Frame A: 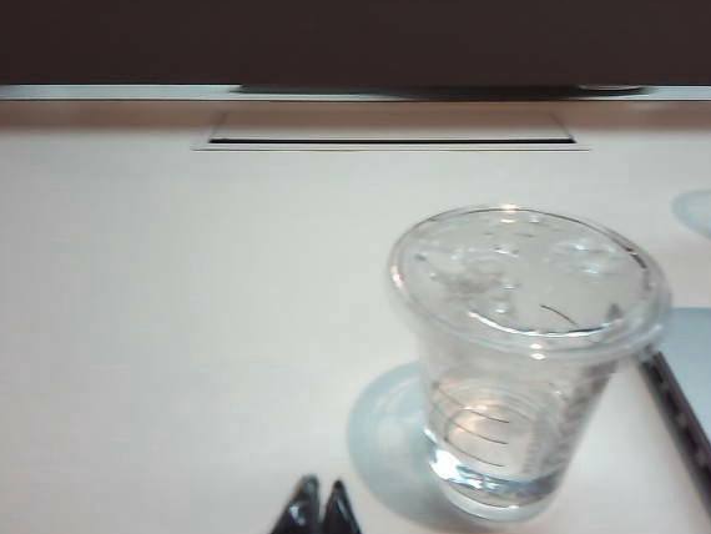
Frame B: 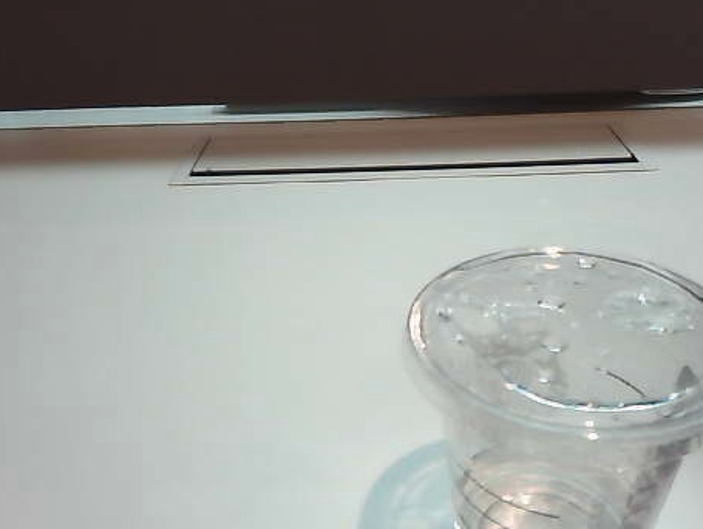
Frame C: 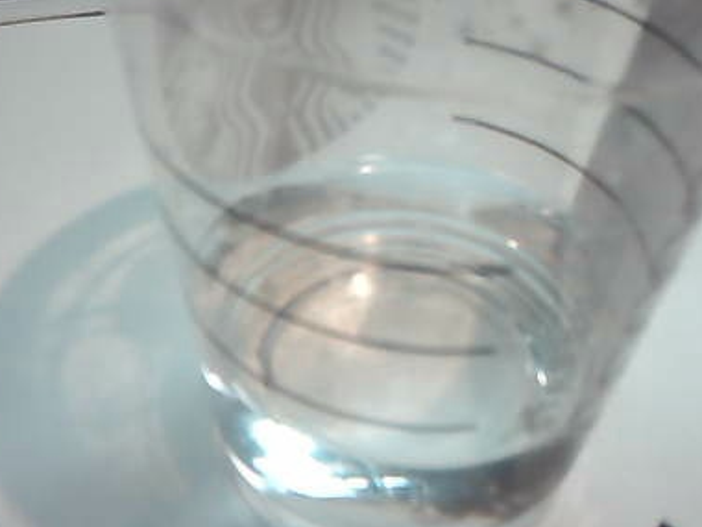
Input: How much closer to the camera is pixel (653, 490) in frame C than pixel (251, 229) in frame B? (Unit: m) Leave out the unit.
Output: 0.376
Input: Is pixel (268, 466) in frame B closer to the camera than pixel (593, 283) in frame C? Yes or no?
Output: No
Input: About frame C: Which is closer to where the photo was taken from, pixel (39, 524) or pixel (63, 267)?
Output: pixel (39, 524)
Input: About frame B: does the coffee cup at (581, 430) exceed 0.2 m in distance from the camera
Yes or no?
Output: No
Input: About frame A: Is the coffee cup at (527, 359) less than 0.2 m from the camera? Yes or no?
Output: Yes
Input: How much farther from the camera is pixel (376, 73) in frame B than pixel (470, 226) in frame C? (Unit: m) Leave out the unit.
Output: 0.500
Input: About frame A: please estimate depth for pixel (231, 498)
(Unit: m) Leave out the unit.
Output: 0.248
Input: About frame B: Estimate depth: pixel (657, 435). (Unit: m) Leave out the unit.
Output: 0.165
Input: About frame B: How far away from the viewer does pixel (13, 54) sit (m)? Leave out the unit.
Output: 0.703
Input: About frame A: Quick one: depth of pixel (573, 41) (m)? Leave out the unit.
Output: 0.644
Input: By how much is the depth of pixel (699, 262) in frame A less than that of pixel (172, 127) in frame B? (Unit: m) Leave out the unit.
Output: 0.334
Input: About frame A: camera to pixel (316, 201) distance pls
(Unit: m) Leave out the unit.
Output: 0.484
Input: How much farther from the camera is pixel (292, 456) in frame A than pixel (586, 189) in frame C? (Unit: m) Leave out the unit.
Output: 0.060
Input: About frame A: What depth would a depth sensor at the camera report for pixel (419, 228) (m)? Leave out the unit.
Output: 0.211
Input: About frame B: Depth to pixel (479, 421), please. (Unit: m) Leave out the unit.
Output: 0.181
